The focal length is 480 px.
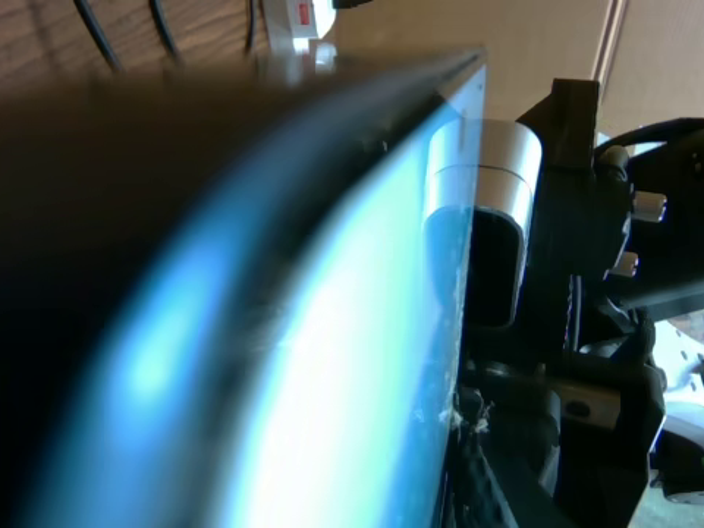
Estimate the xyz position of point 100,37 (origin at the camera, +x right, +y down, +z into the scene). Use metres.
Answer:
(-0.111, -0.101, 0.219)

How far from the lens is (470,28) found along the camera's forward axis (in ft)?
2.57

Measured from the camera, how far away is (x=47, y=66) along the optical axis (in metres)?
0.19

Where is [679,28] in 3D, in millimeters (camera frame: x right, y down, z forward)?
(526, -379, 722)

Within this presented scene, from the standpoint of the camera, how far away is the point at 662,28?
28.65 inches

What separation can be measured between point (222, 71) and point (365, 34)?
535 millimetres

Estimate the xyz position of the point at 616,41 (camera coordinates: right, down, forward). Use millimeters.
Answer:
(437, -367, 752)

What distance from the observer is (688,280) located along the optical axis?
15.3cm

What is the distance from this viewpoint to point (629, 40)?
0.75 m

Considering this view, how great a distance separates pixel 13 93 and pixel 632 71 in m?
0.88

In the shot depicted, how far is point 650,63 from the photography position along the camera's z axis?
75.6 centimetres

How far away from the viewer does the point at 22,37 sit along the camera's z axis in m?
0.18

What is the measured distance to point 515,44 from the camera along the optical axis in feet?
2.57

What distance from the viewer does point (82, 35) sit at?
0.21 m
